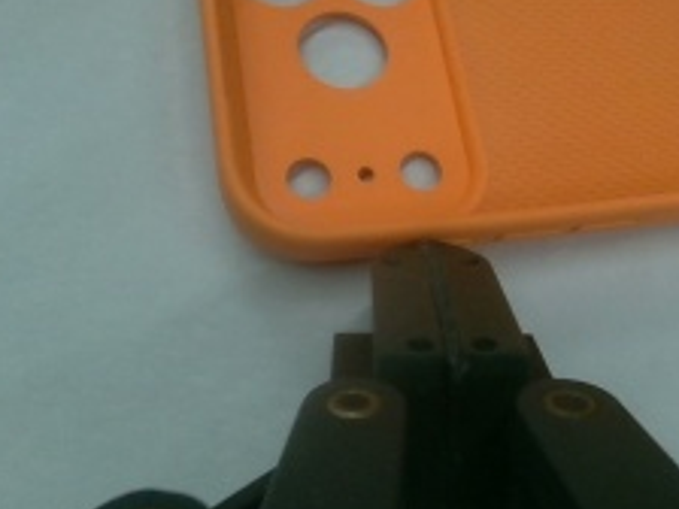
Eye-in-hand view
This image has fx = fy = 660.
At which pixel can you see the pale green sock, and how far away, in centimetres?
Not in the image
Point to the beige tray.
Not in view
